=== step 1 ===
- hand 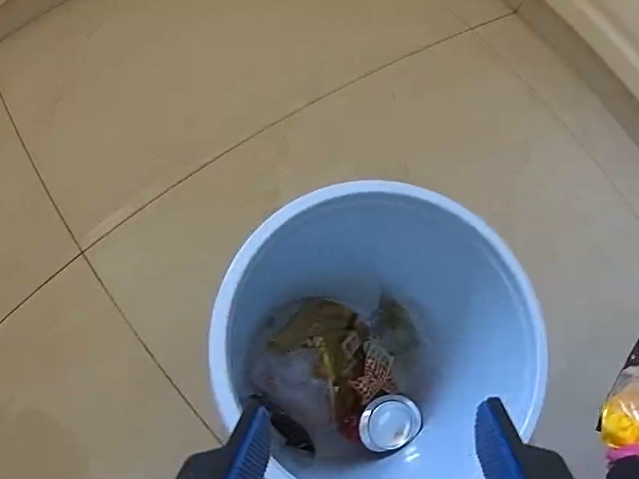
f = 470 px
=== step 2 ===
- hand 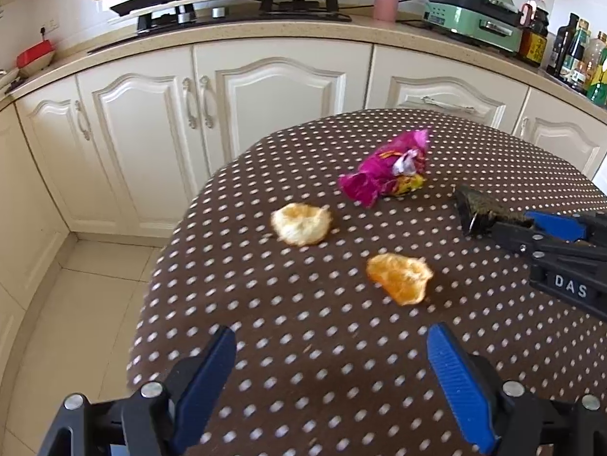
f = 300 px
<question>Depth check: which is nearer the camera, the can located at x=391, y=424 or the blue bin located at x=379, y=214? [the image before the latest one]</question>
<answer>The blue bin.</answer>
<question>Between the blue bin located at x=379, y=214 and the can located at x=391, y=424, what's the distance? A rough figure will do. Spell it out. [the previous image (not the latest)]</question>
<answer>Two hundred five millimetres.</answer>
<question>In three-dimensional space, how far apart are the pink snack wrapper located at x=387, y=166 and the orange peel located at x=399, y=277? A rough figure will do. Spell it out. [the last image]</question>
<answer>Eighty-six millimetres.</answer>
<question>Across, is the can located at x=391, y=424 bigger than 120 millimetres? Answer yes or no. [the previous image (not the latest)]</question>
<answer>No.</answer>
